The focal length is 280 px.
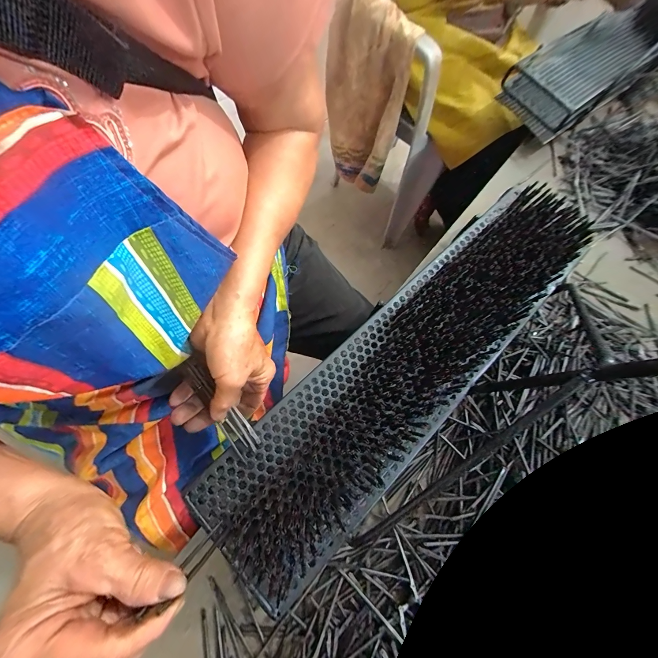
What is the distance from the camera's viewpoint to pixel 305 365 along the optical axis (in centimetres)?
92.6

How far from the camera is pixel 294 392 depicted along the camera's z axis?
1.041ft

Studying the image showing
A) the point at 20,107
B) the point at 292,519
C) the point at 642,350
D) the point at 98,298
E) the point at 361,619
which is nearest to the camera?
the point at 20,107

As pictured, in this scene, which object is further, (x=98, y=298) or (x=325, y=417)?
(x=325, y=417)

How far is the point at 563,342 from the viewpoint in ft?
1.36

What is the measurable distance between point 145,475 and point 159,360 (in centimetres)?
19.9

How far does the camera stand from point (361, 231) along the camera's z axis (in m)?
1.11

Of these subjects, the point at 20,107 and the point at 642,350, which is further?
the point at 642,350

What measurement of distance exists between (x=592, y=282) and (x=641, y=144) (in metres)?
0.26

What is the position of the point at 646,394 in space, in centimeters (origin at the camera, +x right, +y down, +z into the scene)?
(48.6, 9.9, 43.2)

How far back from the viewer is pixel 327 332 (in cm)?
48.2

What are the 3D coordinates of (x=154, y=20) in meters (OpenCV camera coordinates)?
(-0.078, -0.138, 0.127)

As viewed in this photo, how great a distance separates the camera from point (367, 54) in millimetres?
612

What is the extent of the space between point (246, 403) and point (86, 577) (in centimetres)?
16.1

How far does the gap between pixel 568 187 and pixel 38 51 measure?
0.75 meters

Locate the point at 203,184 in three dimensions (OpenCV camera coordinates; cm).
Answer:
(-9.1, -10.5, 20.5)

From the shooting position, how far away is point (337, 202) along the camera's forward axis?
113.1 cm

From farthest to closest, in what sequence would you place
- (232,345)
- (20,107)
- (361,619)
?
1. (361,619)
2. (232,345)
3. (20,107)

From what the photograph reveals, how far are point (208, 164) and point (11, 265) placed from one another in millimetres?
133

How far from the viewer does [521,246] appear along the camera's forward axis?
351 millimetres

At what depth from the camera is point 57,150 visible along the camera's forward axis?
13.1 cm

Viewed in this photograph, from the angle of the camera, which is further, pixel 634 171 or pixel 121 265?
pixel 634 171

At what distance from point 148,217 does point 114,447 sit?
11.60 inches
